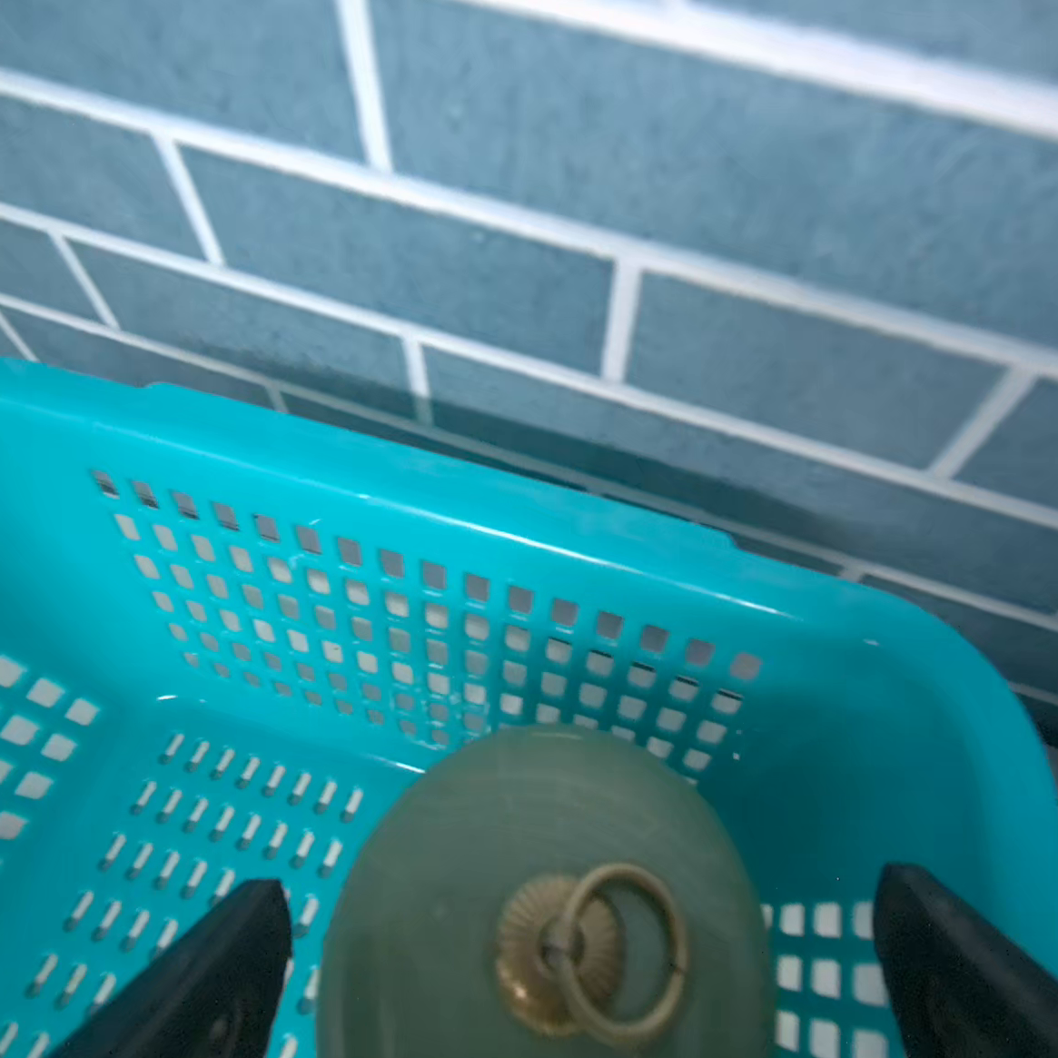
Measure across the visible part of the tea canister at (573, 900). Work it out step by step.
Real size: about 7.8 cm
Endpoints: (339, 900), (758, 900)
Size in the image = 758 - 339 = 419 px
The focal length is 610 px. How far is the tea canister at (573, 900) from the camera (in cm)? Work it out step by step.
Depth = focal length * real size / size in the image = 610 * 7.8 / 419 = 11.4 cm
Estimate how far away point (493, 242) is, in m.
0.163
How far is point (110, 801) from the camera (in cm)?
19.0
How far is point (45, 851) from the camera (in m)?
0.179
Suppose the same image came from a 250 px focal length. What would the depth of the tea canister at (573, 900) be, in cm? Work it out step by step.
Depth = focal length * real size / size in the image = 250 * 7.8 / 419 = 4.7 cm
